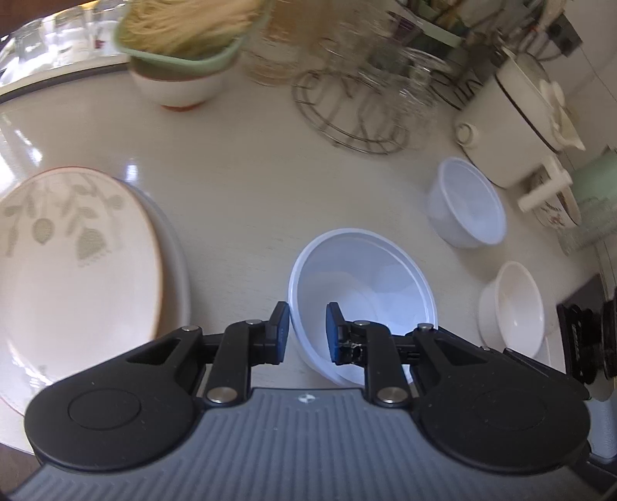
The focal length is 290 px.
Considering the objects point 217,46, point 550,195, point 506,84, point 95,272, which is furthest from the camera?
point 550,195

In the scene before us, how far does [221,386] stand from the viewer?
63 mm

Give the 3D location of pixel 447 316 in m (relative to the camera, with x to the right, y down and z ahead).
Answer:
(0.151, 0.080, 0.280)

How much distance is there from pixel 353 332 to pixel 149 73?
0.868 feet

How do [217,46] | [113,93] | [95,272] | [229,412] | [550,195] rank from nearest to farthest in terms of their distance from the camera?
[229,412] → [95,272] → [217,46] → [113,93] → [550,195]

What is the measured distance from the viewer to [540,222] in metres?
0.448

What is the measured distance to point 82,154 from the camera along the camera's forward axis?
219 mm

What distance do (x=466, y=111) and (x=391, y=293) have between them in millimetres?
385

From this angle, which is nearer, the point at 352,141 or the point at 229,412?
the point at 229,412

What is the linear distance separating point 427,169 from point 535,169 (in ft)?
0.714

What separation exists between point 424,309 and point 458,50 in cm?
55.3

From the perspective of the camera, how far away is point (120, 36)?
175 millimetres

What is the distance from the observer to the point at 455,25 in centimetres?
33.8

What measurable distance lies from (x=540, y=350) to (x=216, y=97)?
1.998ft

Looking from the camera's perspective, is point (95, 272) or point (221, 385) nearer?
point (221, 385)

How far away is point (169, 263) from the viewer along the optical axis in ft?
0.582

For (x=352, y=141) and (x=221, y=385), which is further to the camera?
(x=352, y=141)

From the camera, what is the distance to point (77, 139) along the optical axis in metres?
0.223

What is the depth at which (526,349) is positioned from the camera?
0.845 feet

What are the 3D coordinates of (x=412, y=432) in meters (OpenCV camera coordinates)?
(0.021, 0.039, 0.047)

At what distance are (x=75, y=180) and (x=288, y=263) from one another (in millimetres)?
195

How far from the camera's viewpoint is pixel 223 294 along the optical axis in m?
0.219

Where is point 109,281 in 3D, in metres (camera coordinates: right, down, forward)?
(-0.146, 0.029, 0.175)
